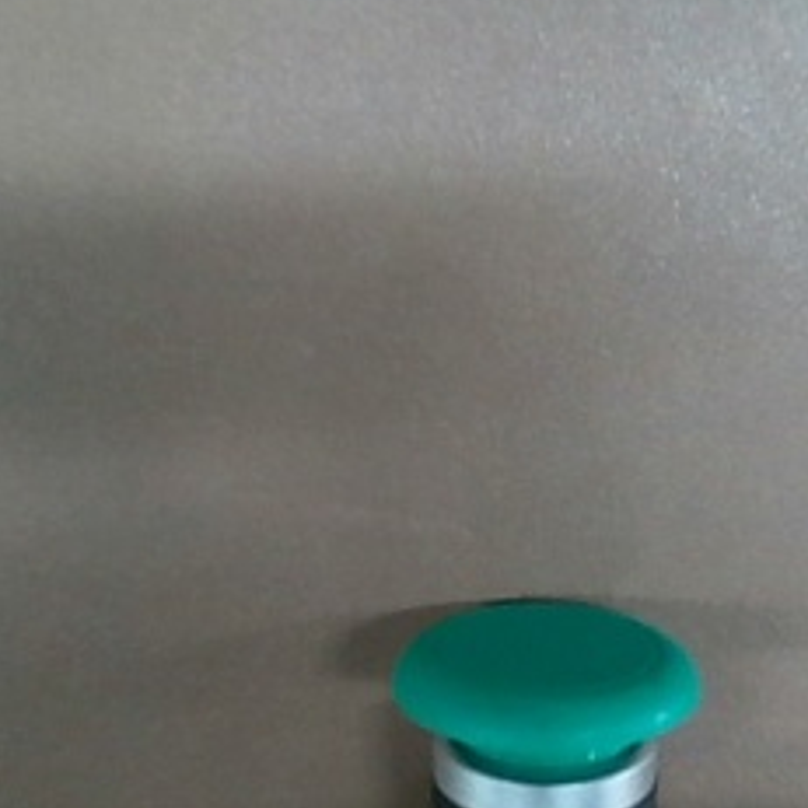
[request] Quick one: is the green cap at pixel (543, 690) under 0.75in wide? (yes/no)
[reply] No
